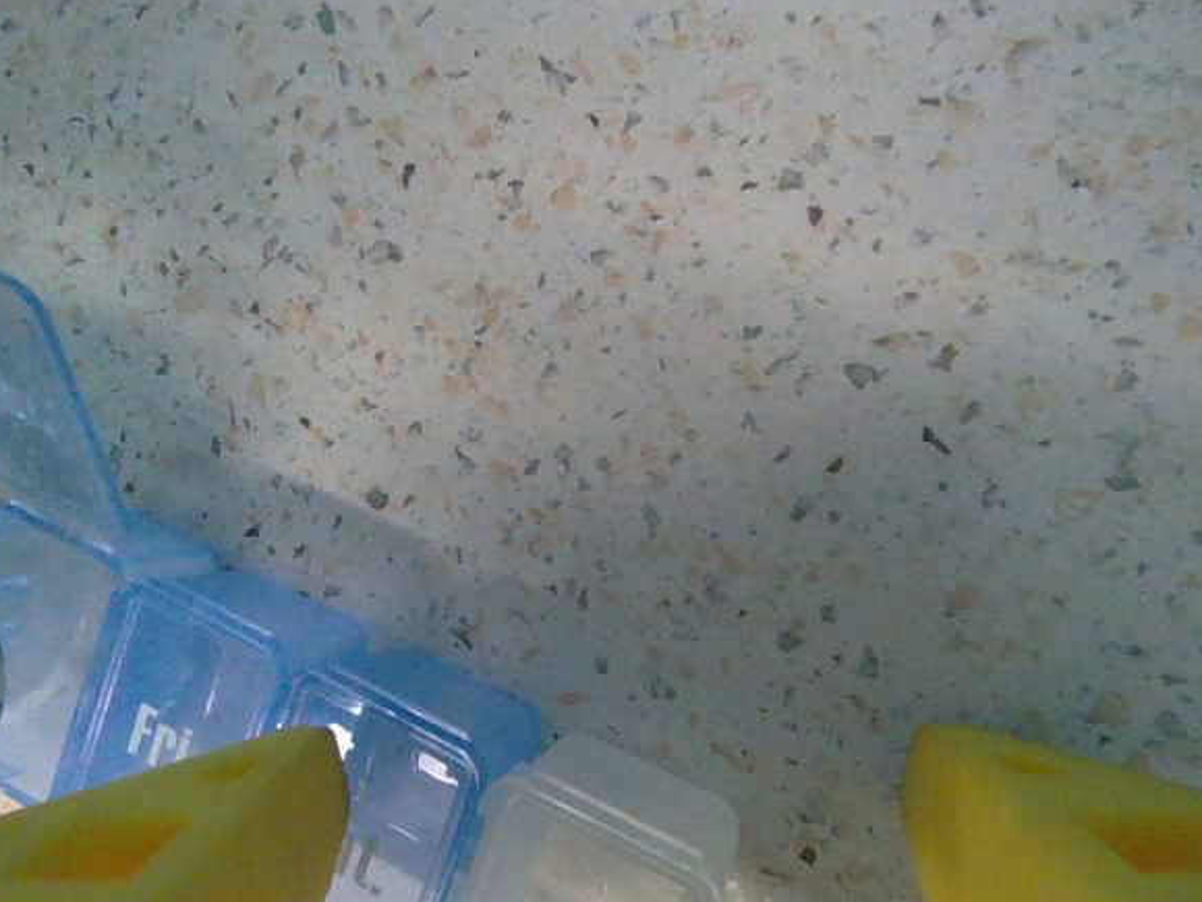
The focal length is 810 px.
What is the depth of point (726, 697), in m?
0.11
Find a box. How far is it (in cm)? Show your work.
Pixel: (604, 853)
Opposite edges: (479, 846), (734, 846)
Size in the image = 734 − 479 = 255 px
Real size ≈ 3.0 cm
Depth = focal length × real size / size in the image = 810 × 3.0 / 255 = 9.5 cm
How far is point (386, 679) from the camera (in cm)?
10.9
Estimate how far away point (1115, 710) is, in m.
0.09
